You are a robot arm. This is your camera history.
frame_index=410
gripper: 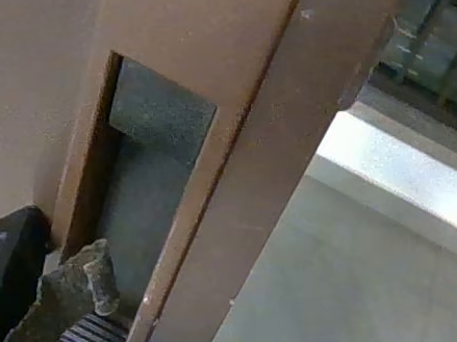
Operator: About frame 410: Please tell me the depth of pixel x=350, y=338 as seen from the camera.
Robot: Roughly 4.8 feet from the viewpoint.
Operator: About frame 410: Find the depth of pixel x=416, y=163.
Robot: I'd say 5.9 feet.
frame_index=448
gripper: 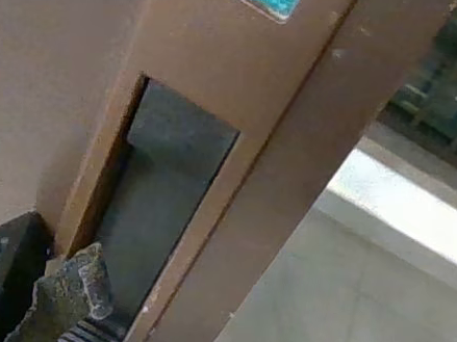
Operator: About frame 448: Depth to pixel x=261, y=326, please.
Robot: 4.8 feet.
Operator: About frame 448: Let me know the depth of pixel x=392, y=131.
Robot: 5.9 feet from the camera.
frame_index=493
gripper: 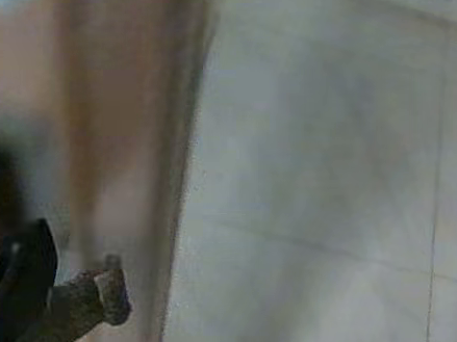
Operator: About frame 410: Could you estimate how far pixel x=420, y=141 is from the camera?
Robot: That's 5.8 feet.
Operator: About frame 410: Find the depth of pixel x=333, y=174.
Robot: It's 5.9 feet away.
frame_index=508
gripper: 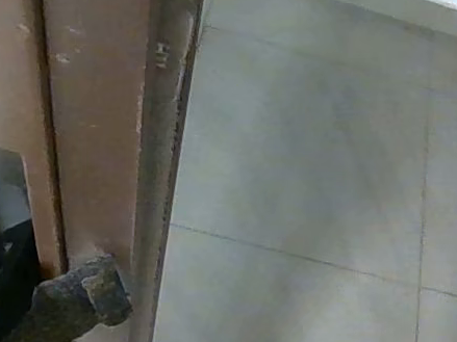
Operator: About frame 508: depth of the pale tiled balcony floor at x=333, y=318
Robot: Somewhere near 4.2 feet.
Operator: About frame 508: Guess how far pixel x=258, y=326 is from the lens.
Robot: The depth is 4.1 feet.
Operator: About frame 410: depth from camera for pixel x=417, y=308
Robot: It's roughly 5.2 feet from the lens.
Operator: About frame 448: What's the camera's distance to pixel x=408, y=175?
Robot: That's 6.0 feet.
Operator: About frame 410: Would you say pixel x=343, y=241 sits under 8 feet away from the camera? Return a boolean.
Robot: True
